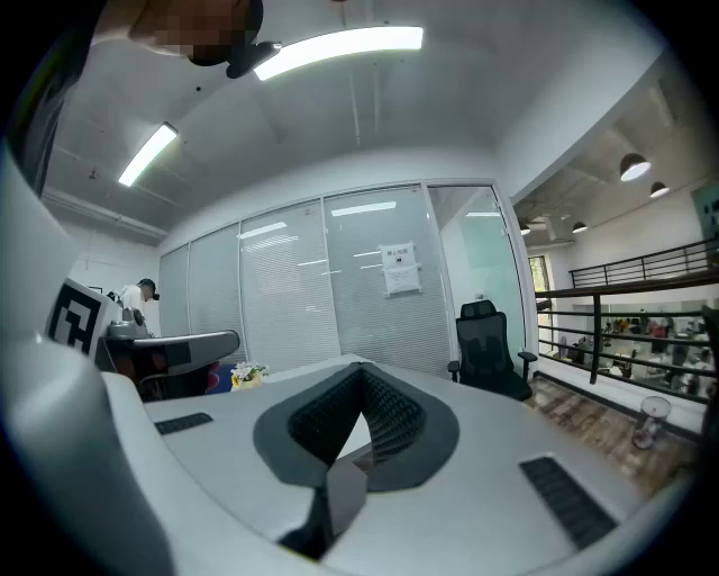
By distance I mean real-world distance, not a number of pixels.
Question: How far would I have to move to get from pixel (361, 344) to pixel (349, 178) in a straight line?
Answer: 1.86 metres

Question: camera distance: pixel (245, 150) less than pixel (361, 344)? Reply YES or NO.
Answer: NO

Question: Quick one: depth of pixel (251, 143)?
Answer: 2.07 metres

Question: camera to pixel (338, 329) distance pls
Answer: 1.66 metres

